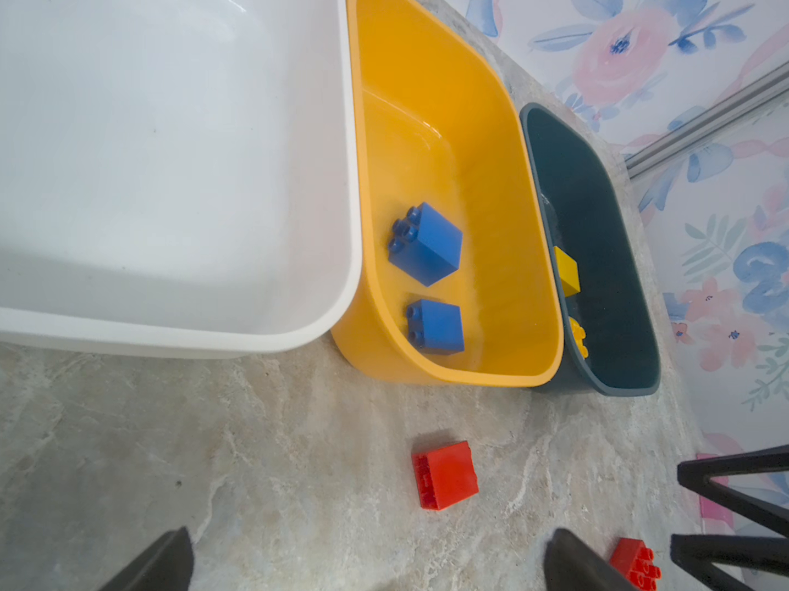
Seen from the wrist camera, if the gripper carried a box over to the blue lego at (425, 243), which way would the gripper move, left or right?

right

Cropping away the half of the image with the part of the dark teal container at (619, 369), which half would be kept, right or left?

left

Suppose a hand presses on the camera-view left side of the blue lego at (425, 243) and shoves it sideways; will the blue lego at (425, 243) go toward the gripper or away from the gripper?

away from the gripper

After a quarter turn to the right, which edge would the white tub at (103, 159) be closer to, the bottom or top?

top

If the image were mistakenly rotated a full 360 degrees, which side of centre would the dark teal container at (619, 369) land on, right or left?

right

